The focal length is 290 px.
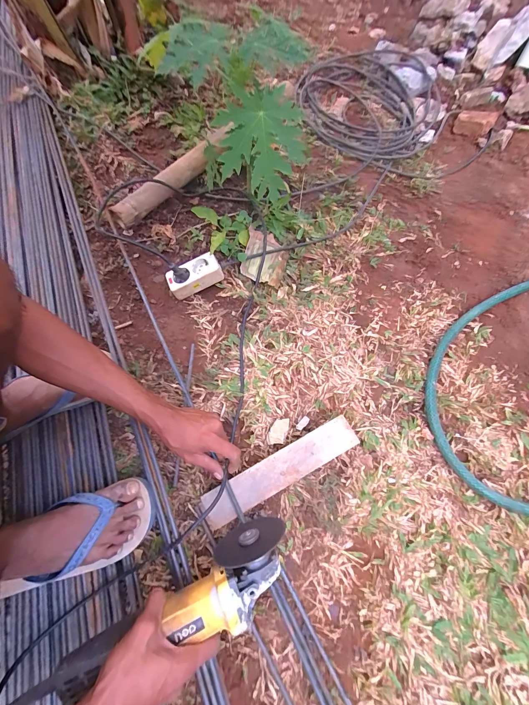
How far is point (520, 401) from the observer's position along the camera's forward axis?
1.920 feet

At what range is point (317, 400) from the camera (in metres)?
0.58

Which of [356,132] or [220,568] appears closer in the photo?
[220,568]

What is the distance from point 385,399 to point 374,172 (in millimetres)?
641

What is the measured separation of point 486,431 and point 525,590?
247 millimetres

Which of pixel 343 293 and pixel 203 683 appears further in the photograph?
pixel 343 293

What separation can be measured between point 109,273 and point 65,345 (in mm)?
326

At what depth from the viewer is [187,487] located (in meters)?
0.51

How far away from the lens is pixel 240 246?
649 millimetres

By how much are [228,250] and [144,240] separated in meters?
0.21

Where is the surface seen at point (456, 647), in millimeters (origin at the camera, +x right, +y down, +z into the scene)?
(281, 432, 427)

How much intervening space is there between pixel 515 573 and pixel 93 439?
0.73 metres

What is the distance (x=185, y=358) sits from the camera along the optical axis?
60.3 centimetres

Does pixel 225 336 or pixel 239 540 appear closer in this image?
pixel 239 540

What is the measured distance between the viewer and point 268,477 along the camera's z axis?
1.581 ft

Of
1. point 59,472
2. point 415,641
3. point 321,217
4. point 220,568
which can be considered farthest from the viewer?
point 321,217

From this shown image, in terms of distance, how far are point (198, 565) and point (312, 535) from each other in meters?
0.19

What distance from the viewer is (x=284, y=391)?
22.68 inches

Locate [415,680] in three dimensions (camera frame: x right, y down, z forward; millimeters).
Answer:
(211, 459, 409)

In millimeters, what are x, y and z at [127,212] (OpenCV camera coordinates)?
(-302, -309, 643)

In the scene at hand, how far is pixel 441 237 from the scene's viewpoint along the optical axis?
74.5cm

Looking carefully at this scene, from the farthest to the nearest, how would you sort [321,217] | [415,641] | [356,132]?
[356,132] > [321,217] > [415,641]

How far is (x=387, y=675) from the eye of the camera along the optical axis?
415 millimetres
